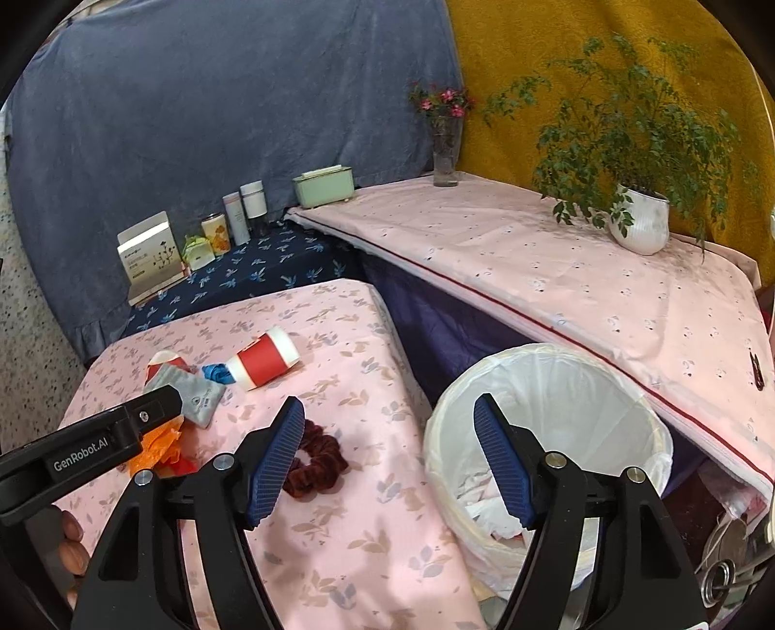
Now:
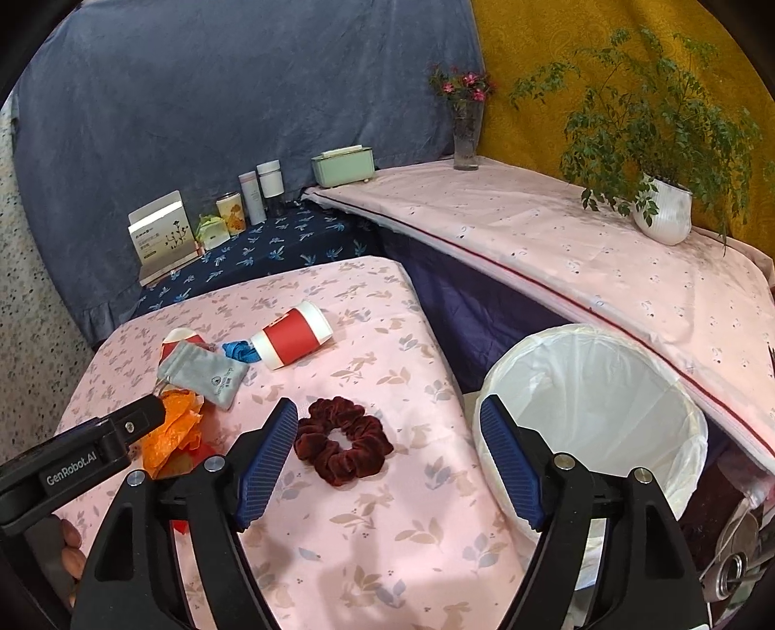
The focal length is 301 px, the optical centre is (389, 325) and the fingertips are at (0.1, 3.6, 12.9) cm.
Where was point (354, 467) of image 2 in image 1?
[311, 481]
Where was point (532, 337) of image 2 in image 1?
[489, 358]
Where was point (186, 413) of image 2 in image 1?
[167, 430]
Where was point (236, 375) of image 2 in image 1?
[214, 396]
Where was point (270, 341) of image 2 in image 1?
[243, 365]
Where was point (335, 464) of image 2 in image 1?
[295, 479]
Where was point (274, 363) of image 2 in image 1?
[247, 385]
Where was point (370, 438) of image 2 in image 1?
[326, 456]
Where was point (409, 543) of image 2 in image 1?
[360, 551]
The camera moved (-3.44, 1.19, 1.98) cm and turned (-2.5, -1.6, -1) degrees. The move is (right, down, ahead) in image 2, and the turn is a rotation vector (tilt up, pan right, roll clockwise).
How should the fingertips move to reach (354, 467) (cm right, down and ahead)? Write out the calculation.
In image 1: (311, 481)
Lens distortion: too large to triangulate
Depth ≈ 20.8 cm
Right of the camera ≈ -2.7 cm
Down from the camera ≈ 10.7 cm
Offset = (right, down, depth) − fingertips = (-2.7, 10.7, 20.8) − (0.1, 3.6, 12.9) = (-2.8, 7.1, 7.9) cm
Would closing now pinch that exact spot? no
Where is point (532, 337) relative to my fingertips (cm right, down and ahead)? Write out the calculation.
In image 1: (489, 358)
Lens distortion: too large to triangulate
Depth ≈ 29.7 cm
Right of the camera ≈ 15.3 cm
Down from the camera ≈ 1.2 cm
Offset = (right, down, depth) − fingertips = (15.3, 1.2, 29.7) − (0.1, 3.6, 12.9) = (15.2, -2.4, 16.8) cm
Would closing now pinch that exact spot? no
